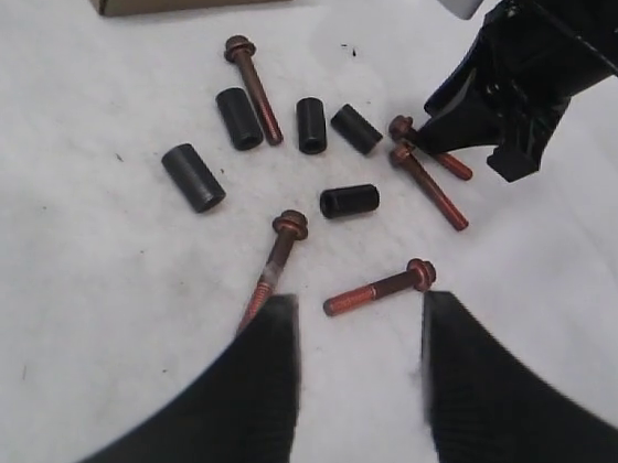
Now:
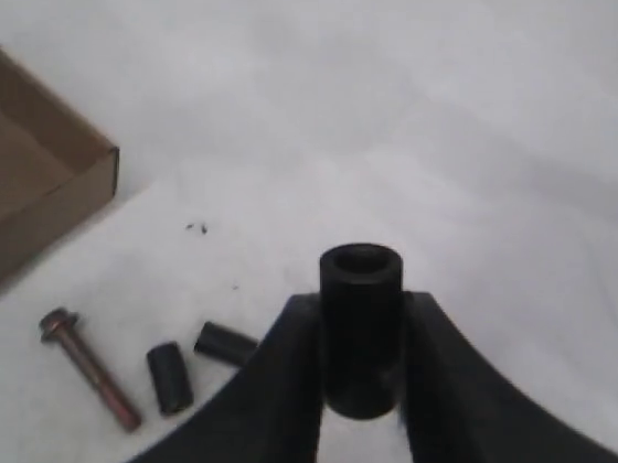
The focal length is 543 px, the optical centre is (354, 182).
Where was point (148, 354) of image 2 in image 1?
[298, 103]
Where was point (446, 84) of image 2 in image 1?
hidden
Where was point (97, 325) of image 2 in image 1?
[263, 71]
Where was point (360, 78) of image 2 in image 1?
hidden
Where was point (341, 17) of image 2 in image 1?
out of view
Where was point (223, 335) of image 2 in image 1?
[357, 118]
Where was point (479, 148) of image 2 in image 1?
[588, 107]
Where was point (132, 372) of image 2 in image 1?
[283, 113]
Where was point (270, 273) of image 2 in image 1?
[397, 105]
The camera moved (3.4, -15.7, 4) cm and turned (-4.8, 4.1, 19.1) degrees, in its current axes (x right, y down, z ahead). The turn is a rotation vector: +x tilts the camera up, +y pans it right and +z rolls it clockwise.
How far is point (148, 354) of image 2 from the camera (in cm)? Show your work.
In image 1: (298, 103)
Lens distortion: small
With the camera's turn undone = (298, 103) rotated by (4.8, -4.1, -19.1) degrees = (227, 85)
Parallax in y = 85 - 354 = -269 px
Pixels from centre = 85 - 182 = -97 px
Depth = (focal length * move down - pixels from centre * move ahead) / parallax = (543 * (-15.7) - (-97) * 4) / (-269) = (-8525.1 - (-388)) / (-269) = -8137.1 / (-269) = 30.2 cm
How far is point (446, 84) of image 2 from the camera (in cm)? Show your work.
In image 1: hidden, so can't triangulate
Depth: about 56.0 cm
